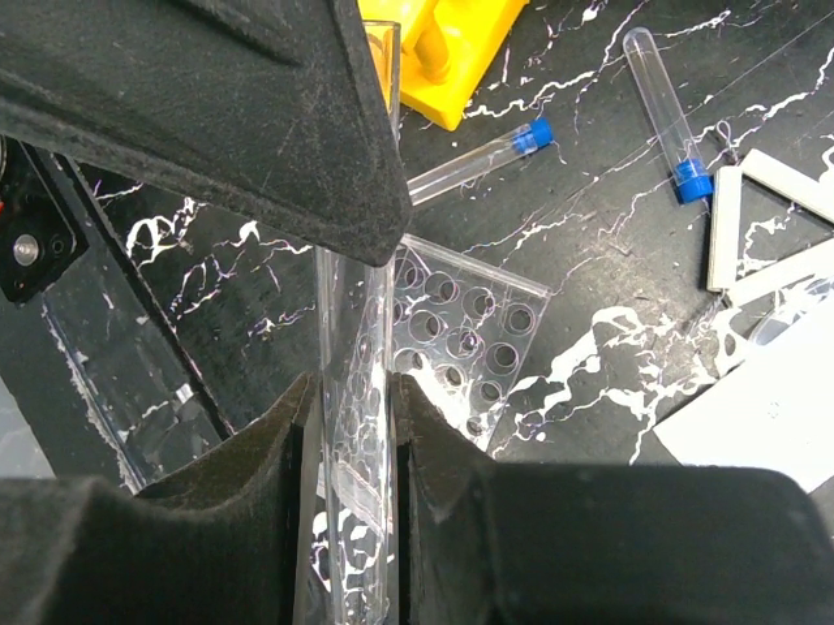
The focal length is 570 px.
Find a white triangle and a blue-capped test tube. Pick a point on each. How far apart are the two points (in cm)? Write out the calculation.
White triangle: pixel (820, 261), depth ≈ 23.7 cm
Blue-capped test tube: pixel (654, 85), depth ≈ 25.7 cm
Difference across the image ≈ 10.3 cm
Depth difference = 25.7 - 23.7 = 2.0 cm
Distance = sqrt(difference across the image^2 + depth difference^2) = sqrt(10.3^2 + 2.0^2) = 10.5 cm
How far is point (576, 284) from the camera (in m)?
0.273
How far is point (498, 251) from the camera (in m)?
0.283
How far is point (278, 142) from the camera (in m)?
0.084
